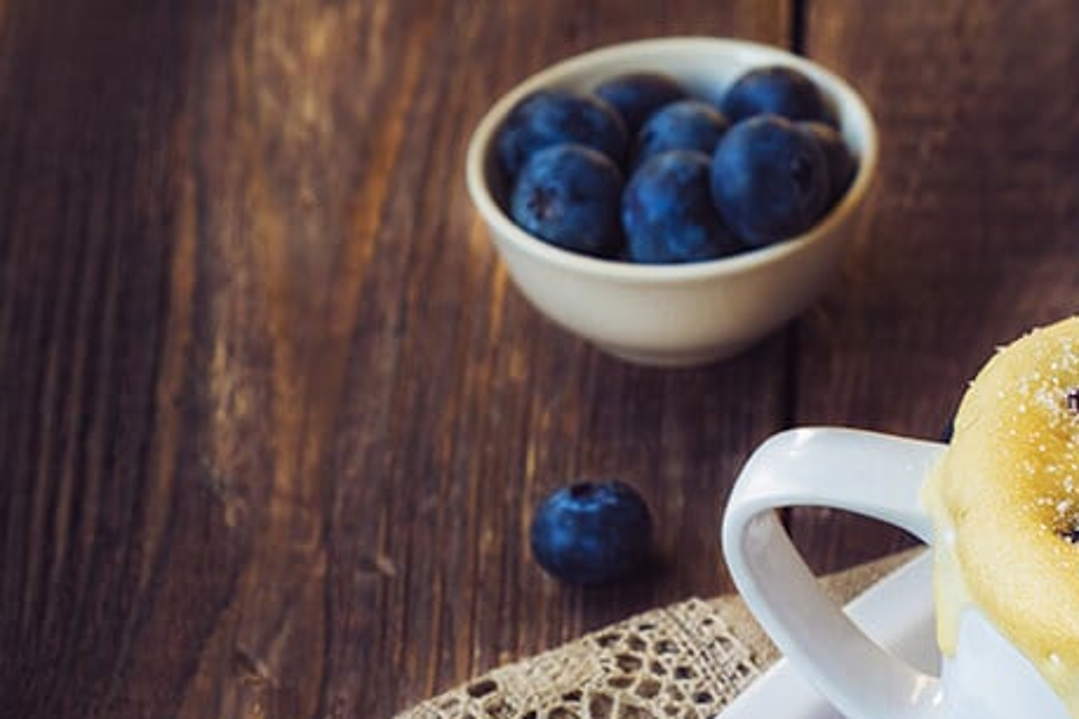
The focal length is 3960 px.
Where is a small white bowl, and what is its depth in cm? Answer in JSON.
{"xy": [689, 287], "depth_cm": 60.1}
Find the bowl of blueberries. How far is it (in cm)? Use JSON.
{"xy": [673, 191], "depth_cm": 60.2}
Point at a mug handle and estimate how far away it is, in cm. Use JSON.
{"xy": [802, 593], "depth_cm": 50.4}
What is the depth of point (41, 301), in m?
0.638
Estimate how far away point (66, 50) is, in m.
0.689
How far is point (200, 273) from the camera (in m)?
0.645
